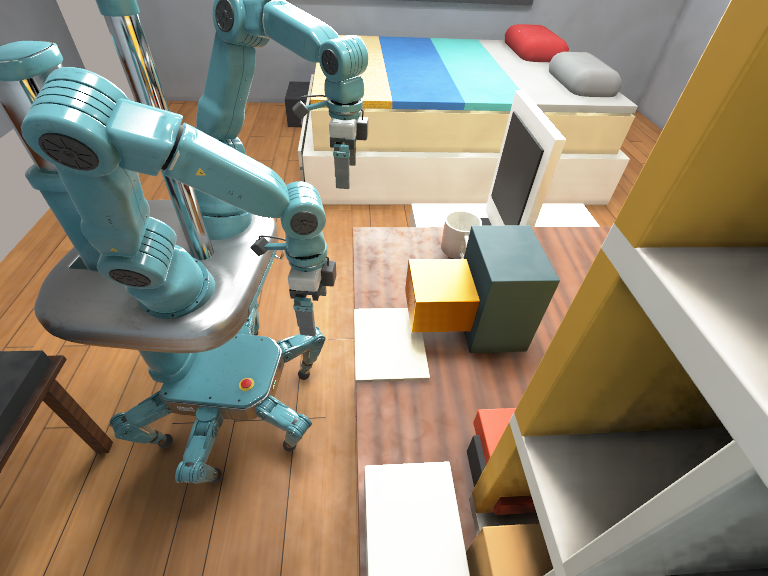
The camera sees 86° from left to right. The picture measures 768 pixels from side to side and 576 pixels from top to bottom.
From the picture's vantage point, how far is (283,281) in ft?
6.701

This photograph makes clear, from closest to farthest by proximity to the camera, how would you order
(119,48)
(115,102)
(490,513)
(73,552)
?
(115,102) < (490,513) < (119,48) < (73,552)

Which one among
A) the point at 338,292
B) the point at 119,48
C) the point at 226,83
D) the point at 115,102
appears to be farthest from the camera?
the point at 338,292

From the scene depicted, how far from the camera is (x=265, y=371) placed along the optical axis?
4.445 ft

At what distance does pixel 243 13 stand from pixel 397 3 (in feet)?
9.689

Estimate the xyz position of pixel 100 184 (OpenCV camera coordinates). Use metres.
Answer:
(-0.369, -0.135, 0.536)

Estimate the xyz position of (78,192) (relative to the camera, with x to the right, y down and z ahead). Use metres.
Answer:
(-0.410, -0.128, 0.552)

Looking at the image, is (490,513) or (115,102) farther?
(490,513)

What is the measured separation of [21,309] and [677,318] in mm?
2409

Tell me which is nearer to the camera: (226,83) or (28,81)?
(28,81)

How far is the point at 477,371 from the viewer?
799 millimetres

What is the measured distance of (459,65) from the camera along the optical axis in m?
2.729

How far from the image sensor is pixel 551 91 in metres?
2.445

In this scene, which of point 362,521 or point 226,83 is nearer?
point 362,521

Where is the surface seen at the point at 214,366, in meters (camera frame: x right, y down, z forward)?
(-0.561, 0.260, 1.360)

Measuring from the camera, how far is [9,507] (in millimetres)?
1274

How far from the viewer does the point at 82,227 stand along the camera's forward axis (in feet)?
2.074

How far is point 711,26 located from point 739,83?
13.682ft

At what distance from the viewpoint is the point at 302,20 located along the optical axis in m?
0.751

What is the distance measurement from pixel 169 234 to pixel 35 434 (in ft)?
4.002

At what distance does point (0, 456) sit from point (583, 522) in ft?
4.004

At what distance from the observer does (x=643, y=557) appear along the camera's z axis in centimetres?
28.8

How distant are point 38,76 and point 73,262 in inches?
16.79
